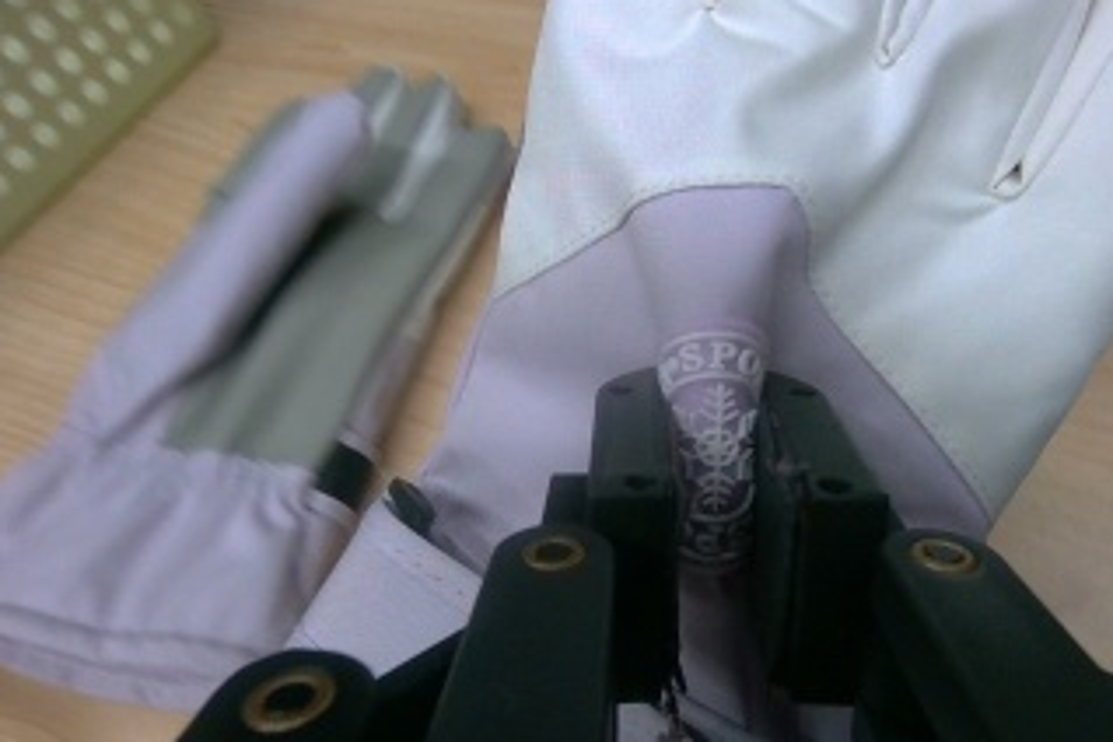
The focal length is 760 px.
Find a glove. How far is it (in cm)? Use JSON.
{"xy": [127, 572], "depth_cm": 20.0}
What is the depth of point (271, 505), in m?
0.210
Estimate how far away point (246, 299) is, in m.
0.237
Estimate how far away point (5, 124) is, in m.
0.311
